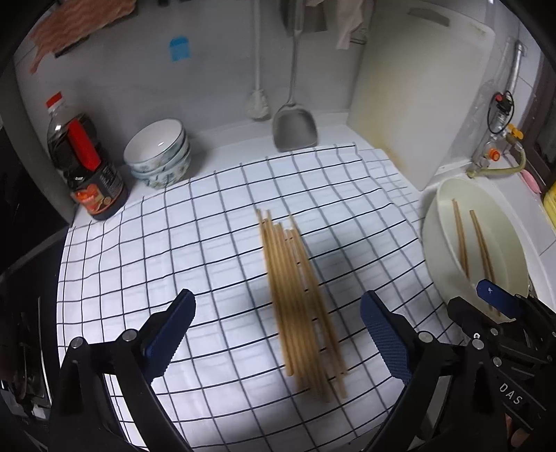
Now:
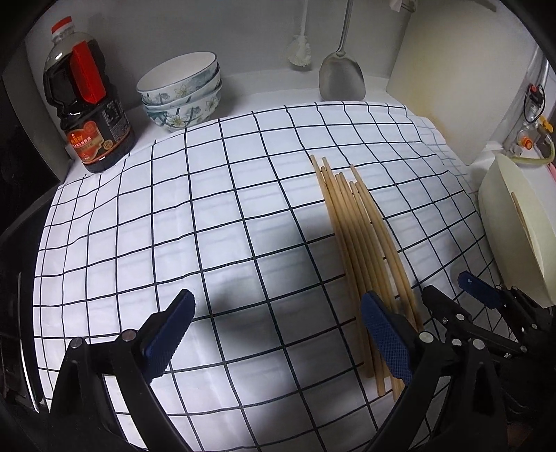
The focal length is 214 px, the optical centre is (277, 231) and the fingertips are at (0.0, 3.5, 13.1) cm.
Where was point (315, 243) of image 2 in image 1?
[253, 280]
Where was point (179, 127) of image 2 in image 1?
[160, 187]
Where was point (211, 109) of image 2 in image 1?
[183, 171]
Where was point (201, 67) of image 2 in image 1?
[170, 142]
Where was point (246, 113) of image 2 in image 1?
[210, 173]
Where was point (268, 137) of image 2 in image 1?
[225, 195]
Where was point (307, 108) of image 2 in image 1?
[259, 164]
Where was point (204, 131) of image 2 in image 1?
[178, 191]
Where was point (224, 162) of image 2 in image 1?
[192, 219]
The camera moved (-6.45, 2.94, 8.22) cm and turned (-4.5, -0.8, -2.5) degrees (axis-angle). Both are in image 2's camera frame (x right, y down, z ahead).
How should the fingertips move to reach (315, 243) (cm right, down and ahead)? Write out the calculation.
In image 1: (253, 280)
Lens distortion: small
Corrected for the turn = (253, 280) rotated by (4.5, 0.8, 2.5) degrees = (255, 262)
Parallax in x = 255 - 315 = -60 px
Pixels from centre = 255 - 277 = -22 px
Depth = (focal length × move right - pixels from centre × move ahead) / parallax = (214 × (-6.45) - (-22) × 8.22) / (-60) = (-1380.3 - (-180.84)) / (-60) = -1199.46 / (-60) = 20.0 cm
Right of the camera = (x - centre x) × depth / focal length = (315 - 277) × 20.0 / 214 = 3.6 cm
Down from the camera = (y - centre y) × depth / focal length = (243 - 231) × 20.0 / 214 = 1.1 cm
From the fingertips = (right, down, depth) - fingertips = (3.6, 1.1, 20.0) - (0.0, 3.5, 13.1) = (3.6, -2.4, 6.9) cm
Is that point where the fingertips would close? no
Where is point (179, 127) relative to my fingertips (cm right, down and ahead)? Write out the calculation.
In image 1: (160, 187)
Lens distortion: too large to triangulate
Depth ≈ 24.1 cm
Right of the camera ≈ -13.3 cm
Down from the camera ≈ -14.1 cm
From the fingertips = (right, down, depth) - fingertips = (-13.3, -14.1, 24.1) - (0.0, 3.5, 13.1) = (-13.3, -17.6, 11.0) cm
Is that point where the fingertips would close? no
